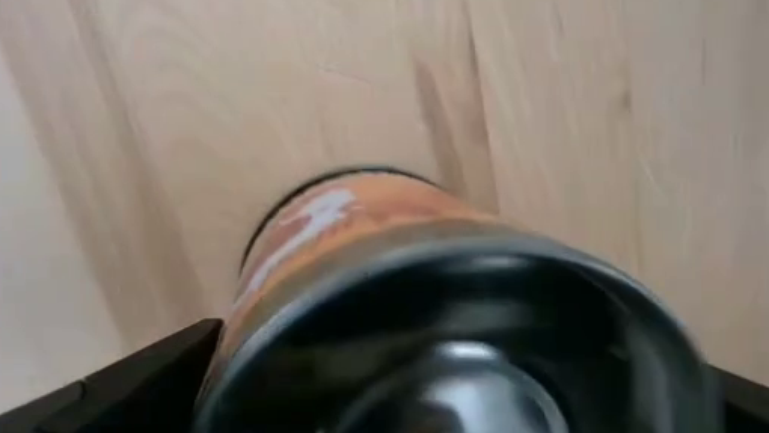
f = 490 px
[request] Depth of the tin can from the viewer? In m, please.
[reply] 0.076m
